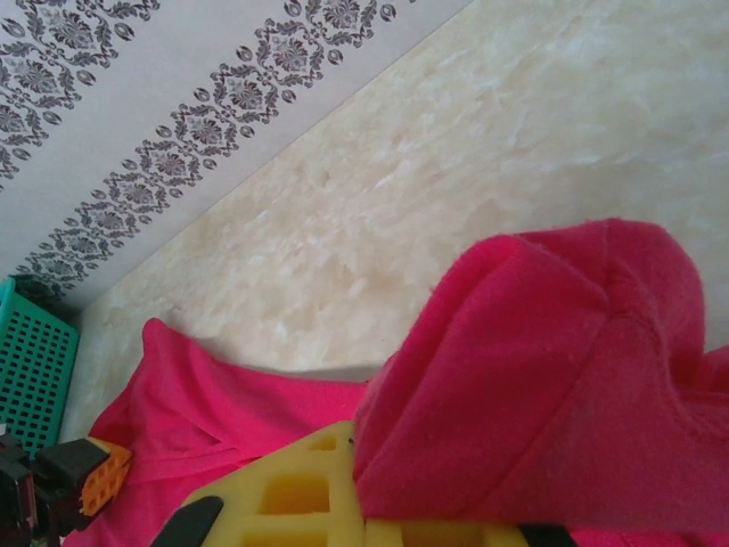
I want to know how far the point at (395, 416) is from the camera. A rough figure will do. Along the camera's viewing axis, the point at (395, 416) is 7 cm out.
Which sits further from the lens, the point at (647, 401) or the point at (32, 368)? Of the pair the point at (32, 368) and the point at (647, 401), the one farther out is the point at (32, 368).
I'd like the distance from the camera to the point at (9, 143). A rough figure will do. Seen from the camera, the point at (9, 143) lies at a depth of 43 cm.
